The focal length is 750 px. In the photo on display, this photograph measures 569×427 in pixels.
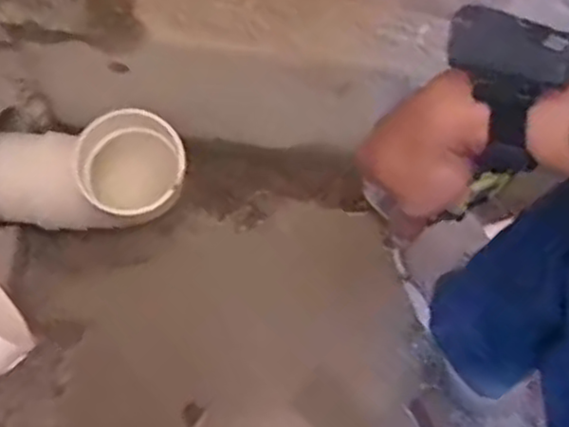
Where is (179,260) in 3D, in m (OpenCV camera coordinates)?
(-0.143, 0.064, 1.022)

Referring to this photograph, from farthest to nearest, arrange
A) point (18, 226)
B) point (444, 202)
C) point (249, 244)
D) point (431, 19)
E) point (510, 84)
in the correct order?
point (249, 244) → point (18, 226) → point (431, 19) → point (444, 202) → point (510, 84)

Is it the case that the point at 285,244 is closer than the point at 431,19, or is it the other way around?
the point at 431,19

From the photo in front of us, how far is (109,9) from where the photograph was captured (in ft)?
2.579

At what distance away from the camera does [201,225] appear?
3.297ft

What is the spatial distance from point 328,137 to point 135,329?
374mm

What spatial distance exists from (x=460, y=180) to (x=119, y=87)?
534 millimetres

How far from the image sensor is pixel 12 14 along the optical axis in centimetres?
77.5

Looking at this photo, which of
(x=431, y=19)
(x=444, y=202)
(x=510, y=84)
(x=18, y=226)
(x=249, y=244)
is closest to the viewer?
(x=510, y=84)

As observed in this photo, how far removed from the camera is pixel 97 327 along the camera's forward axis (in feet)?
3.306

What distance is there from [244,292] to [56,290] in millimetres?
254

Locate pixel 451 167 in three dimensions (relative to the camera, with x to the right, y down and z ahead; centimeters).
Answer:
(10.2, -2.8, 46.1)

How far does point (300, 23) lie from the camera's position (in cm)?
79.5

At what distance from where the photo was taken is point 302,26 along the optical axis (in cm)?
79.7

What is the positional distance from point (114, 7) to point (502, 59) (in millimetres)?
502

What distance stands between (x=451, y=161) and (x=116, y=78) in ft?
1.701

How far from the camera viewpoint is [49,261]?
0.963 metres

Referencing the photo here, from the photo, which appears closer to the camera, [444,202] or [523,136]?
[523,136]

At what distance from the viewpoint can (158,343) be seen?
41.10 inches

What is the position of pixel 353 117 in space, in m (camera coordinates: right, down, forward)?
(0.085, -0.119, 0.930)

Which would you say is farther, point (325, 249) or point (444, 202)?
point (325, 249)

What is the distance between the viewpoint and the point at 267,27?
801mm

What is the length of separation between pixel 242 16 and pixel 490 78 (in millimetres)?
438
